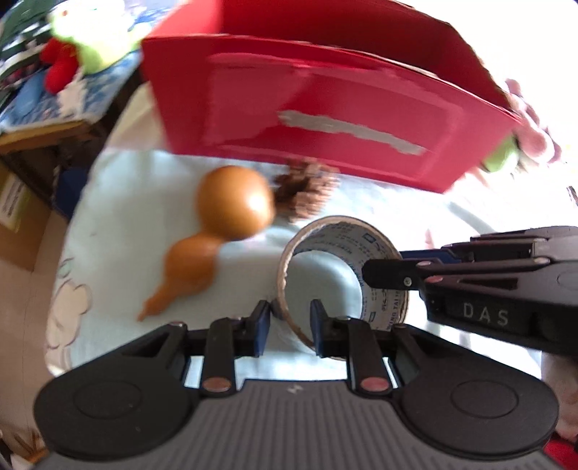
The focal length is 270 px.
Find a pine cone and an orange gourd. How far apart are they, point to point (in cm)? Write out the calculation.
Pine cone: at (306, 188), depth ≈ 19.3 cm
Orange gourd: at (235, 206), depth ≈ 17.4 cm
Offset across the image ≈ 5.0 cm
Depth offset = 19.3 - 17.4 = 1.9 cm
Straight-line distance = sqrt(offset across the image^2 + depth offset^2) = sqrt(5.0^2 + 1.9^2) = 5.3 cm
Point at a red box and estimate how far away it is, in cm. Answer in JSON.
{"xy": [271, 80], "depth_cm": 15.6}
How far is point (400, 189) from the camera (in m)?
0.26
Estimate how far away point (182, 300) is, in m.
0.19
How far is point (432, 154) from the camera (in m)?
0.21
